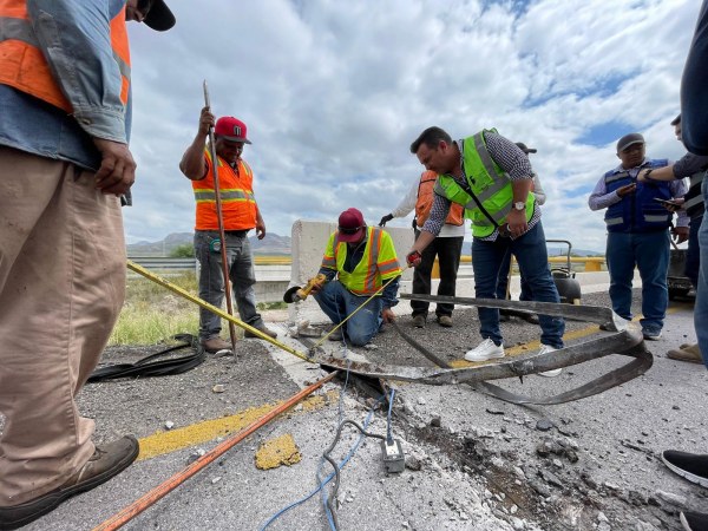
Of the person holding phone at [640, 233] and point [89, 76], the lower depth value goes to point [89, 76].
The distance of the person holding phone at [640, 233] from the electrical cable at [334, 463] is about 10.3 ft.
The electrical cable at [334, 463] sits 4.7 ft from the camera.
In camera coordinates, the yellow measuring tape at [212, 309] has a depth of 5.7 ft.
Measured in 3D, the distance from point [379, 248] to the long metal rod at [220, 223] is 4.4 ft.
